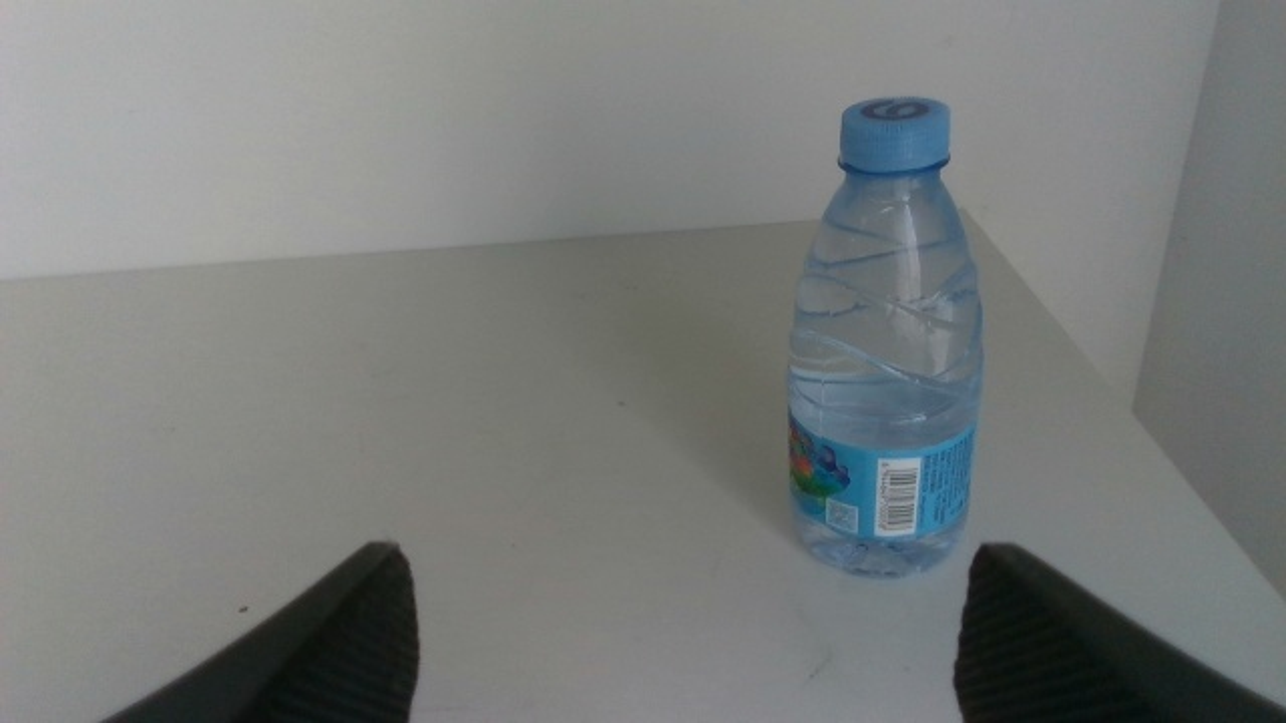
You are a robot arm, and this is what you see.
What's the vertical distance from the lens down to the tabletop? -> 25.1 cm
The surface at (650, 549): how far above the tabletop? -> 0.0 cm
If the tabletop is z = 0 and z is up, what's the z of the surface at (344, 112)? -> 9.9 cm
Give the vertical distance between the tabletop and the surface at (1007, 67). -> 10.2 cm
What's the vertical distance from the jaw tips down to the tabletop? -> 16.3 cm
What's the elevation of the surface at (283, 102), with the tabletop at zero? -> 10.8 cm
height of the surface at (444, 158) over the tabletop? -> 6.5 cm
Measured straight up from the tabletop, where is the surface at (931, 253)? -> 12.9 cm
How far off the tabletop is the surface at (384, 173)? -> 5.7 cm
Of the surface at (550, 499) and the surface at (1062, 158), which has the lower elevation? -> The surface at (550, 499)
